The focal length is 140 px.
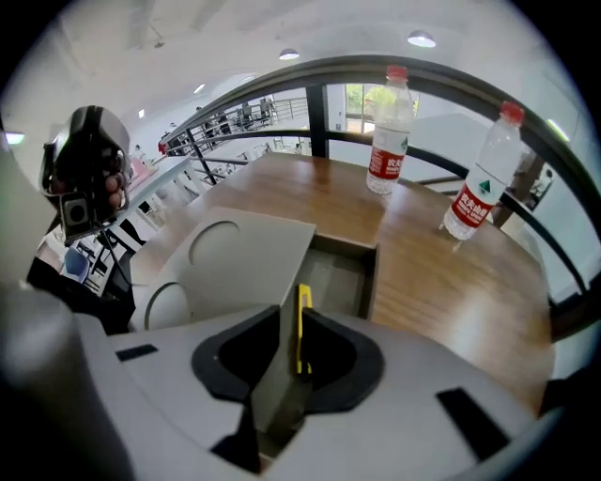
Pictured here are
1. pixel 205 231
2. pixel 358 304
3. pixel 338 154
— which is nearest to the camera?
pixel 358 304

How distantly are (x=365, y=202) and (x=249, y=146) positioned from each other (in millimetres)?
4237

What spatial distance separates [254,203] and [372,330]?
29.6 centimetres

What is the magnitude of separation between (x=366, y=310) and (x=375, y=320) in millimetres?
39

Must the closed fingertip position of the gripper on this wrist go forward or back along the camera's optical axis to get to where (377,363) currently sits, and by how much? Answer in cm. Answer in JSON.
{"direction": "back", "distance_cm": 6.6}

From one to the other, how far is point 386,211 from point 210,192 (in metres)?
0.44

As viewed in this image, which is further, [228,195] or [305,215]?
[228,195]

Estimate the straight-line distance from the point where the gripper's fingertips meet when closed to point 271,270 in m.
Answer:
0.05

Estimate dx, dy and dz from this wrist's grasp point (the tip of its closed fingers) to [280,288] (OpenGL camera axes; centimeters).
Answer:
(-0.6, 1.0, -2.2)

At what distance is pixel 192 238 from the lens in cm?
18.3

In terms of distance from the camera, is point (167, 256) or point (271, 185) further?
point (271, 185)

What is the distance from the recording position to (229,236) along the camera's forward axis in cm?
17.9

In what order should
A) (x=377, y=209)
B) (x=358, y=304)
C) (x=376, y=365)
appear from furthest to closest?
(x=377, y=209)
(x=358, y=304)
(x=376, y=365)

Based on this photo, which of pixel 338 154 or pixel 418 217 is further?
pixel 338 154

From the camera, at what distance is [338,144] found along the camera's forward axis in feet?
1.47

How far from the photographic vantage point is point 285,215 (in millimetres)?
259

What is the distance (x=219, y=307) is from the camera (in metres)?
0.12

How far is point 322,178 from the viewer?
1.063ft

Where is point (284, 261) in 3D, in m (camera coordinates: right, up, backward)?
(-0.010, -0.020, -0.146)

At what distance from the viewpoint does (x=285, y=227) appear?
17.4 centimetres

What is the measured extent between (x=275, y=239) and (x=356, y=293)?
0.374ft

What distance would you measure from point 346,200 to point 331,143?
1.130 feet

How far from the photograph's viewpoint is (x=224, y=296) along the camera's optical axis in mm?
129

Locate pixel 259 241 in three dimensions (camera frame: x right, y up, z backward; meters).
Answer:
(-0.041, 0.000, -0.166)

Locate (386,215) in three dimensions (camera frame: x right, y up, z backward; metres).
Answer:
(0.164, 0.047, -0.226)

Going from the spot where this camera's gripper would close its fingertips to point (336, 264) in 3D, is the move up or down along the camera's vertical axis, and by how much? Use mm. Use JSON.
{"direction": "up", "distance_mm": 24}

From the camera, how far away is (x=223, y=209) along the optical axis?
215 mm
